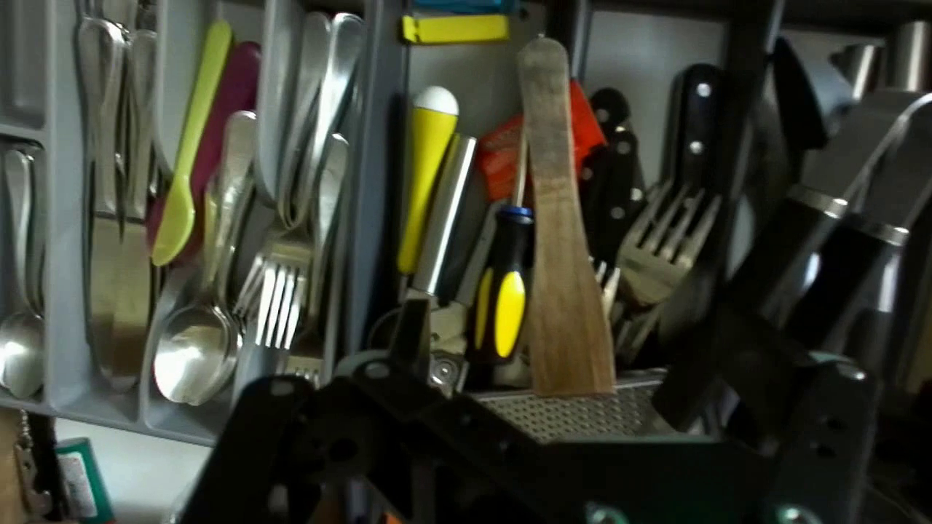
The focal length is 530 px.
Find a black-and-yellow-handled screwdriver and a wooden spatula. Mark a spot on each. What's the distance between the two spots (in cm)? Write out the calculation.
Black-and-yellow-handled screwdriver: at (503, 298), depth ≈ 31.0 cm
Wooden spatula: at (570, 290), depth ≈ 31.5 cm
Gap across the image ≈ 4.0 cm
Depth gap = 31.5 − 31.0 = 0.5 cm
Distance = √(gap across the image² + depth gap²) = √(4.0² + 0.5²) = 4.0 cm
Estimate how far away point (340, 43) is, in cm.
32.8
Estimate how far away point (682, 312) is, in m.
0.346
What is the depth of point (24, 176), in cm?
34.5
